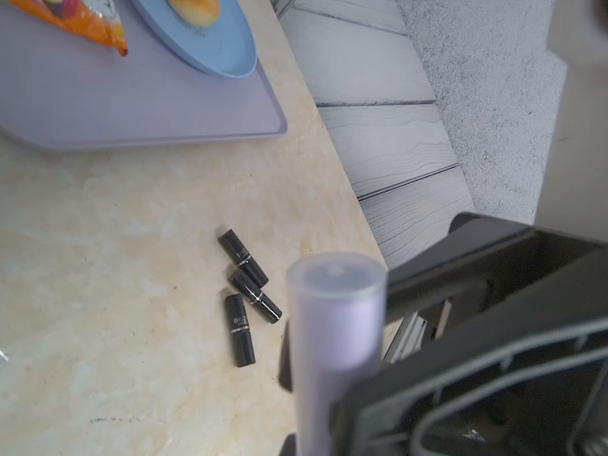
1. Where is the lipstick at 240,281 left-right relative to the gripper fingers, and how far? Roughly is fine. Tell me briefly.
Best guess: 0.10 m to the left.
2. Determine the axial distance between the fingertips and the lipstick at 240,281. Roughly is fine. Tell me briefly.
0.24 m from the fingertips.
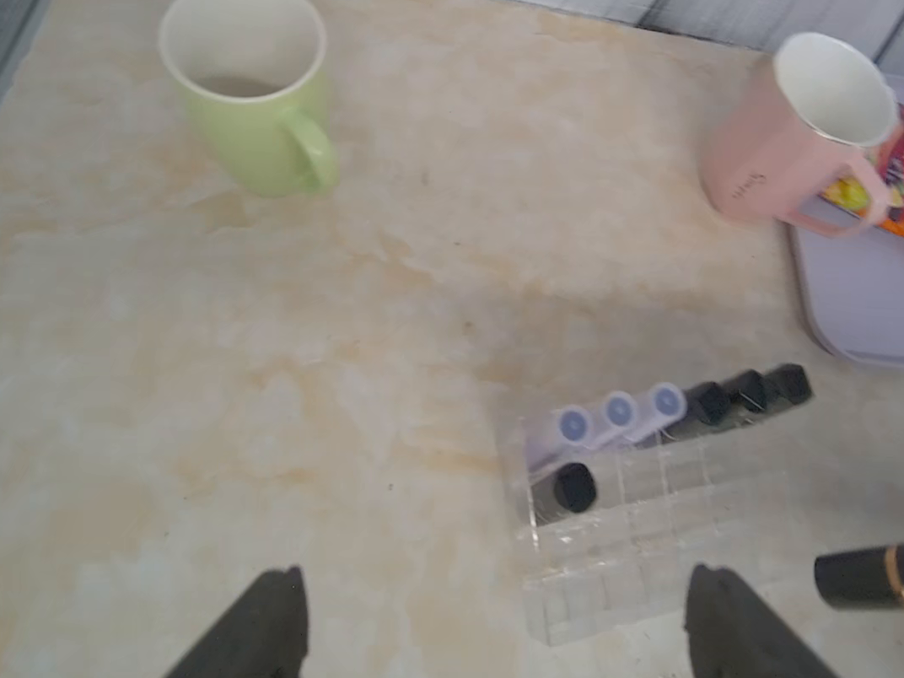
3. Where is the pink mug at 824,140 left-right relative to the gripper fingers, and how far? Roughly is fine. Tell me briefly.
Best guess: 0.20 m to the right.
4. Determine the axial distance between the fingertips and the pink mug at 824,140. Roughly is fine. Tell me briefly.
0.26 m from the fingertips.
